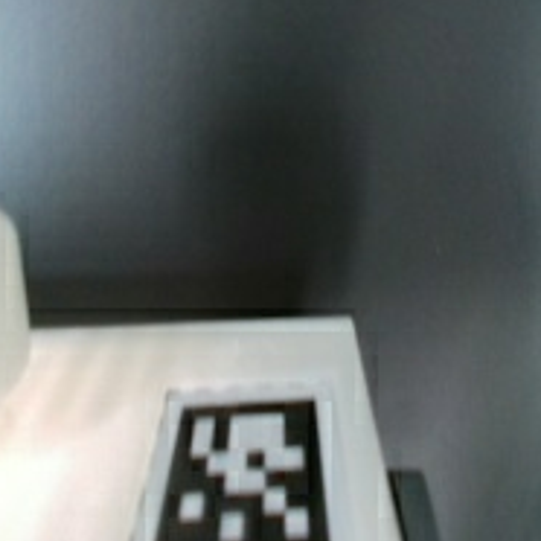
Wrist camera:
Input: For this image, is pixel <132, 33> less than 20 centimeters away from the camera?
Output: yes
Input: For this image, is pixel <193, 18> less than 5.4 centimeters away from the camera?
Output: no
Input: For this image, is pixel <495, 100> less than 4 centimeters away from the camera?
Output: no
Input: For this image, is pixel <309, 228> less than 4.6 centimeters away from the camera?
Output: no
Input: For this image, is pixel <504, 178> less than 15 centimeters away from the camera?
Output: yes
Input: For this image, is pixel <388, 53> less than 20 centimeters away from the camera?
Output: yes
